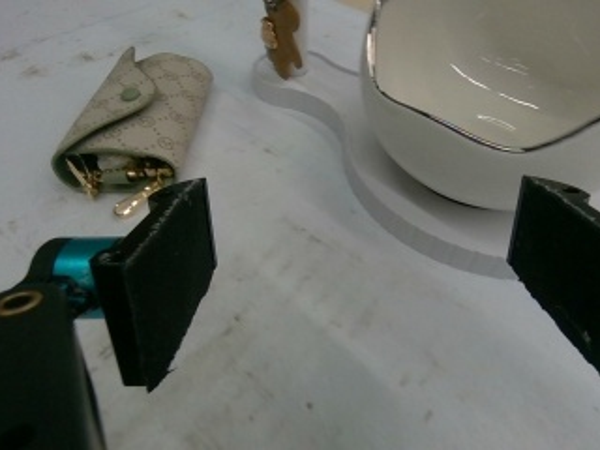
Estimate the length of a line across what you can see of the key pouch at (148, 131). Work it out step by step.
Actual span ≈ 6.1 cm
Opposite edges: (88, 101), (187, 150)
Apparent span = √((187 − 88)² + (150 − 101)²) = 110 px
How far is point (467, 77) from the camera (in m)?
0.235
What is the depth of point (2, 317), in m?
0.060
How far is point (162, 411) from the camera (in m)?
0.146
